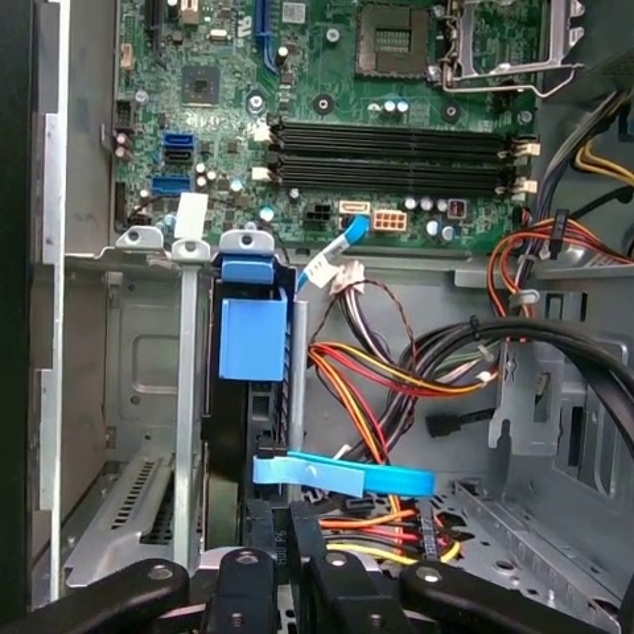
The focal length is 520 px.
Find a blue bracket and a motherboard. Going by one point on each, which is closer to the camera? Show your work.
Blue bracket: pixel (305, 469), depth ≈ 16.1 cm
Motherboard: pixel (308, 112), depth ≈ 30.0 cm
Depths: 16.1 < 30.0
Closer: blue bracket
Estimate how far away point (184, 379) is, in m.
0.17
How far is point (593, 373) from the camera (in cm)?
22.8
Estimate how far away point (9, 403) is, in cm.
15.2
